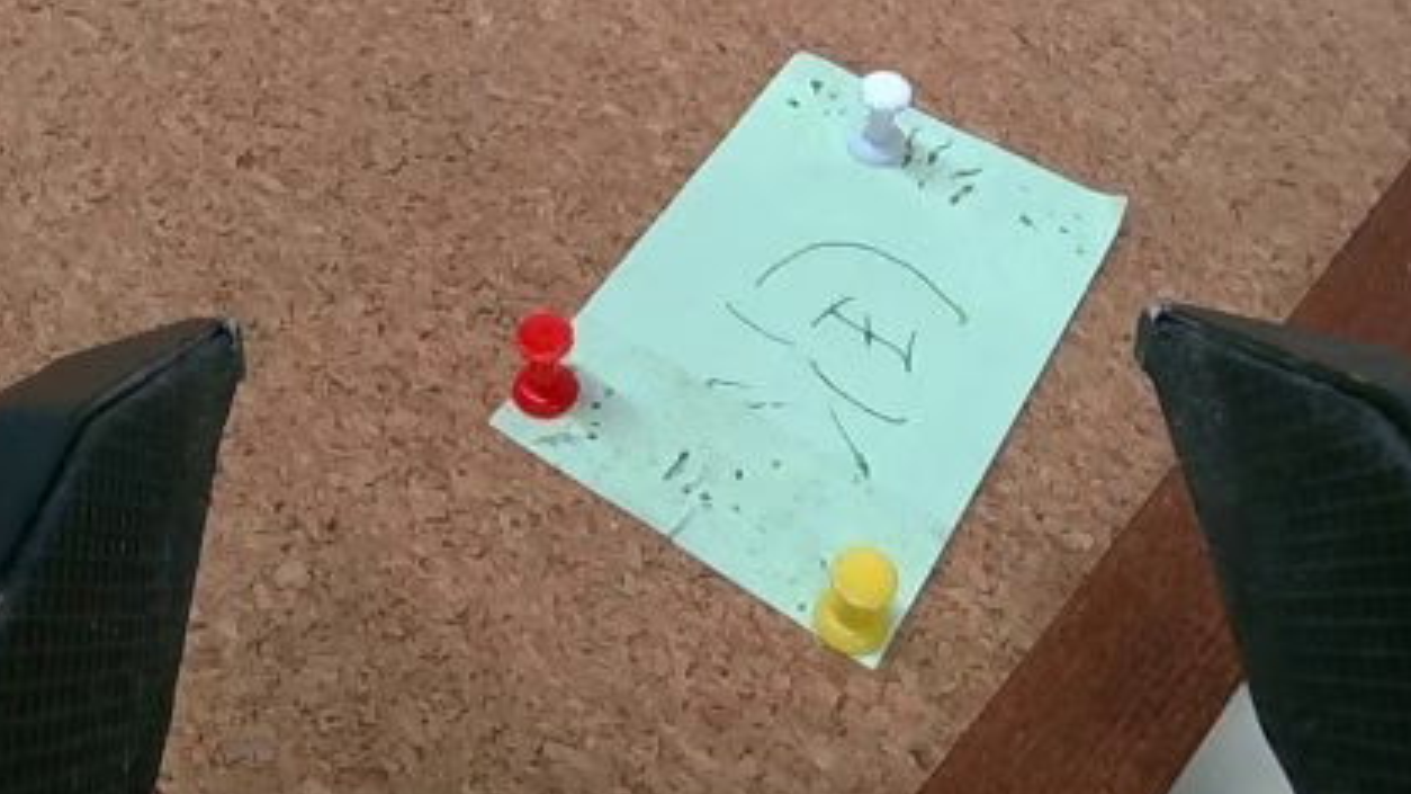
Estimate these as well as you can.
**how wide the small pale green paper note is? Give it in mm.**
~50 mm

